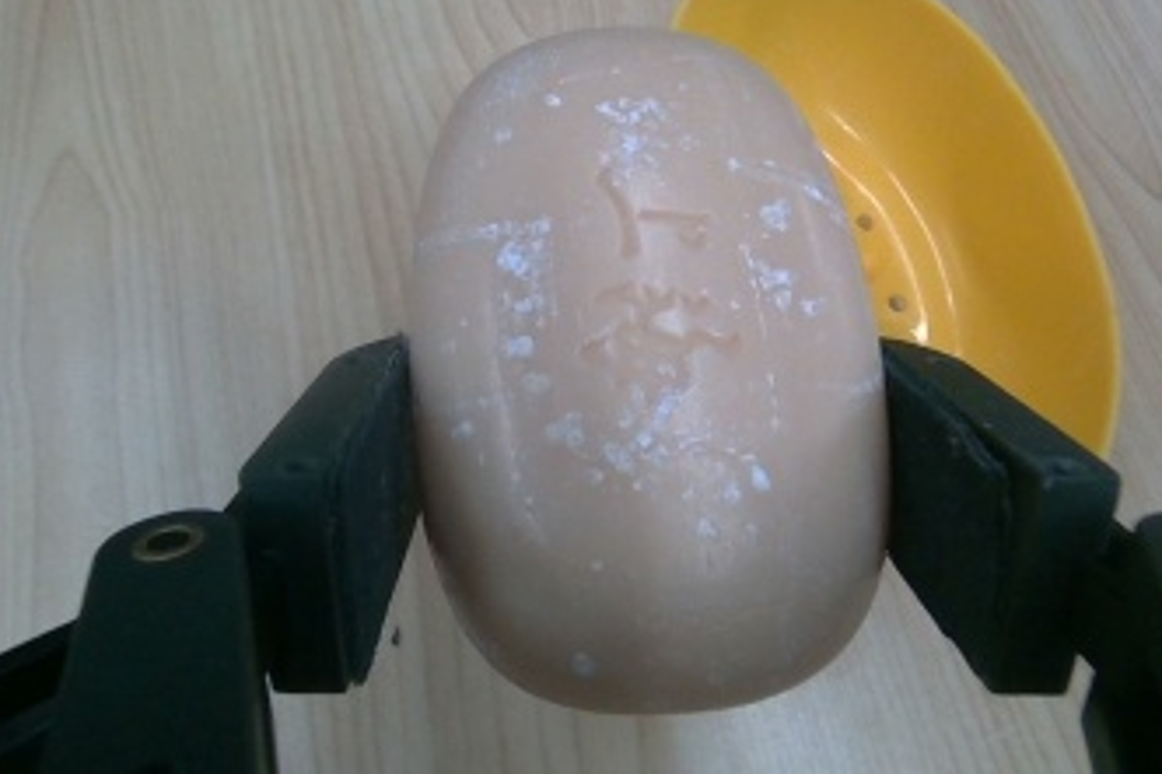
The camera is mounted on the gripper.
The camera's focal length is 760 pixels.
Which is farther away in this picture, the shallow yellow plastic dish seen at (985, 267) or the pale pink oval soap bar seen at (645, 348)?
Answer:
The shallow yellow plastic dish lies farther out.
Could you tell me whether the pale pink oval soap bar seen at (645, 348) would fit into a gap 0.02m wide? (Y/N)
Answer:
N
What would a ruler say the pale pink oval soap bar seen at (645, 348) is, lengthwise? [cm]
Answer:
Roughly 7.5cm.
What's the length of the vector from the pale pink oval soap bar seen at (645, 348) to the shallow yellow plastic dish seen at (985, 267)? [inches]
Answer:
Estimated: 4.4in.
